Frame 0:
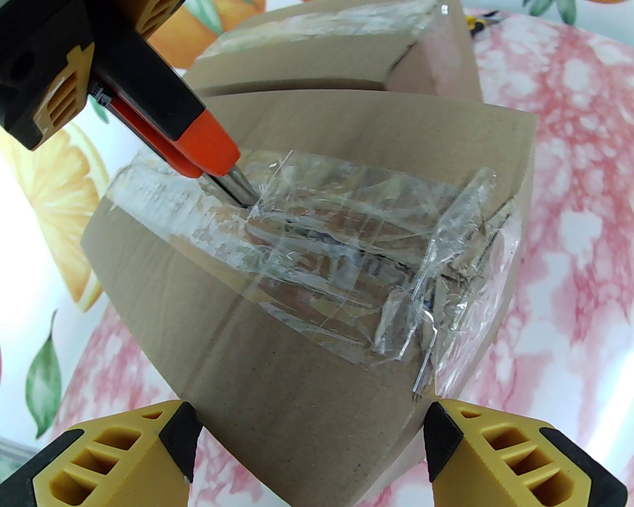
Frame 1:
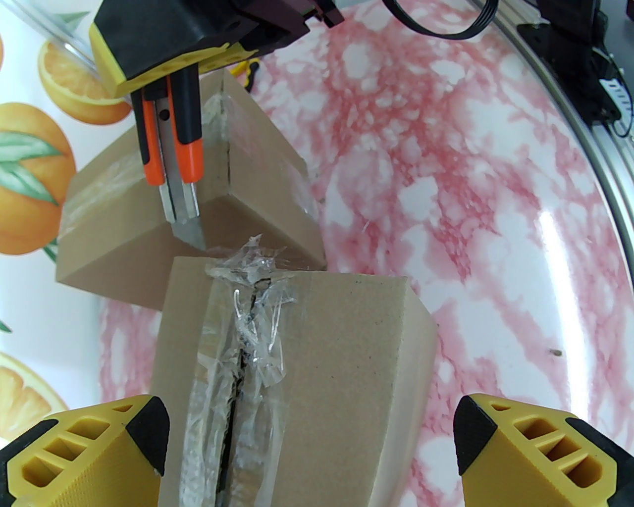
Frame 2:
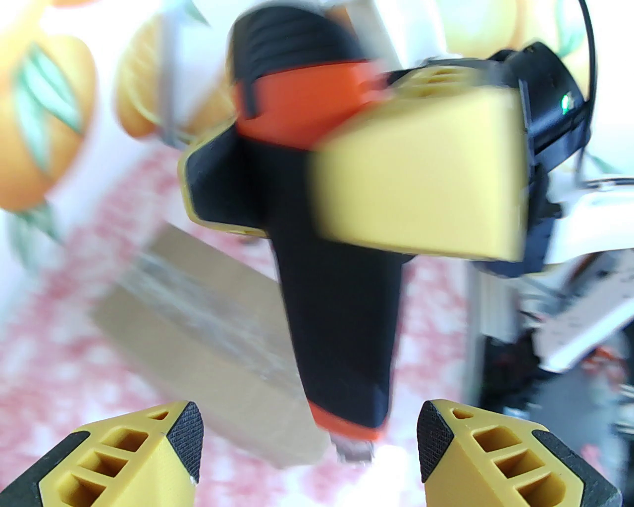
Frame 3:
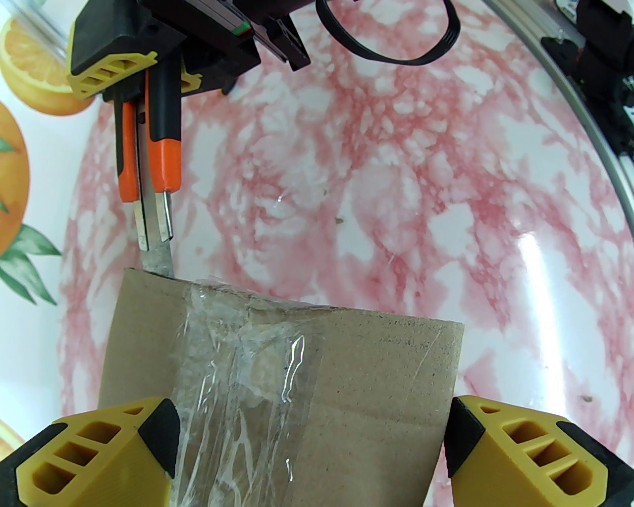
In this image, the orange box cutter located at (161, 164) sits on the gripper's left.
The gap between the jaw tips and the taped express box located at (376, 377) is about 2.7 centimeters.
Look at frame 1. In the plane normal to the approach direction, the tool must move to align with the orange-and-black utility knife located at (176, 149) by 4.9 centimeters to the left and 6.3 centimeters up.
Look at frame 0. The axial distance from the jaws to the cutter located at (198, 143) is 2.9 centimeters.
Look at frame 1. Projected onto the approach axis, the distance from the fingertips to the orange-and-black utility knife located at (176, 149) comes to 8.0 centimeters.
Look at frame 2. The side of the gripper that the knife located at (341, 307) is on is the right.
